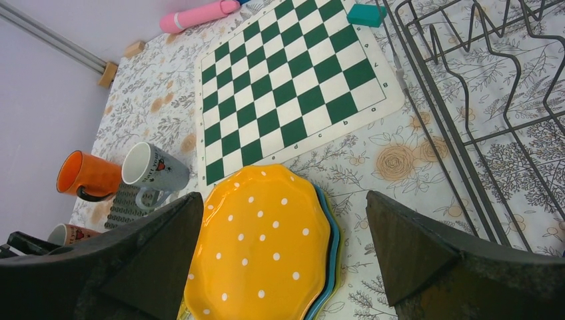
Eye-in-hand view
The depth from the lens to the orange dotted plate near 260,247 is 32 cm.
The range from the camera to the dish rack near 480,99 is 30 cm.
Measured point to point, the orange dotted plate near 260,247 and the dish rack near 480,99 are 28 cm apart.
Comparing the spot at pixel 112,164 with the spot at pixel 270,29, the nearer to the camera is the spot at pixel 270,29.
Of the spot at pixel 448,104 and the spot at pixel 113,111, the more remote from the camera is the spot at pixel 113,111.
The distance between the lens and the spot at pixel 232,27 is 59 cm.
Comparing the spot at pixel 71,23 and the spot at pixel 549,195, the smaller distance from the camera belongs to the spot at pixel 549,195.
